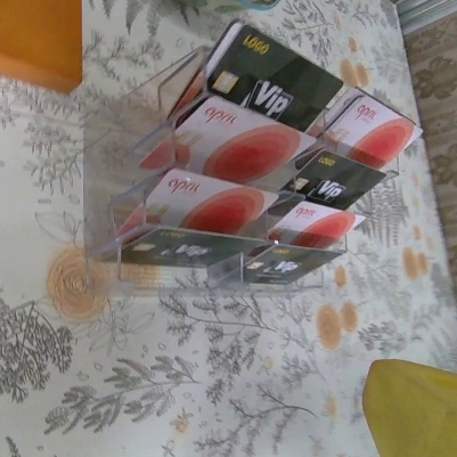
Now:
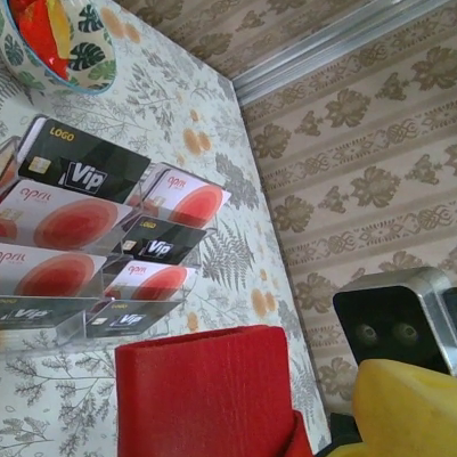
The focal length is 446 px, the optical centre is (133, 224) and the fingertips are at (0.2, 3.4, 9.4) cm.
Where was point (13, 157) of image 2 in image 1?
[199, 71]
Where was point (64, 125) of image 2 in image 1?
[260, 34]
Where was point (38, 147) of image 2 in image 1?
[227, 60]
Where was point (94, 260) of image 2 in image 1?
[265, 197]
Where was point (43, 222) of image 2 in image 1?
[219, 150]
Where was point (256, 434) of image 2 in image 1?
out of view
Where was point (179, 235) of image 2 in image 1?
[355, 176]
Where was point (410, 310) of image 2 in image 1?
out of view
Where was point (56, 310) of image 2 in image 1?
[216, 249]
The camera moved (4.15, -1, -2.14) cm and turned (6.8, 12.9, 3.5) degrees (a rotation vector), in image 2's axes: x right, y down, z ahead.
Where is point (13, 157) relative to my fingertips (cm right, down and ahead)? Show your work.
Same point in image 1: (199, 71)
Lens distortion: small
With the camera's turn undone = (199, 71) rotated by (-6.8, -12.9, -3.5) degrees = (90, 128)
Parallax in x = 90 - 13 = 77 px
Pixels from centre = 90 - 133 = -43 px
Depth = (focal length * move right - pixels from centre * move ahead) / parallax = (446 * 4.15 - (-43) * (-2.14)) / 77 = (1850.9 - 92.02) / 77 = 1758.88 / 77 = 22.8 cm
Right of the camera = (x - centre x) * depth / focal length = (13 - 133) * 22.8 / 446 = -6.1 cm
Down from the camera = (y - centre y) * depth / focal length = (157 - 224) * 22.8 / 446 = -3.4 cm
From the fingertips = (right, down, depth) - fingertips = (-6.1, -3.4, 22.8) - (0.2, 3.4, 9.4) = (-6.3, -6.8, 13.4) cm
Between the fingers? no
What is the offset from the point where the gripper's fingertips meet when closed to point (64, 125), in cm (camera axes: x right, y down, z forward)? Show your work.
Same point in image 1: (260, 34)
Lens distortion: small
With the camera's turn undone = (260, 34) rotated by (-6.8, -12.9, -3.5) degrees = (144, 95)
Parallax in x = 144 - 64 = 80 px
Pixels from centre = 144 - 133 = 11 px
Depth = (focal length * move right - pixels from centre * move ahead) / parallax = (446 * 4.15 - 11 * (-2.14)) / 80 = (1850.9 - (-23.54)) / 80 = 1874.44 / 80 = 23.4 cm
Right of the camera = (x - centre x) * depth / focal length = (64 - 133) * 23.4 / 446 = -3.6 cm
Down from the camera = (y - centre y) * depth / focal length = (125 - 224) * 23.4 / 446 = -5.2 cm
From the fingertips = (right, down, depth) - fingertips = (-3.6, -5.2, 23.4) - (0.2, 3.4, 9.4) = (-3.8, -8.6, 14.0) cm
Between the fingers? no
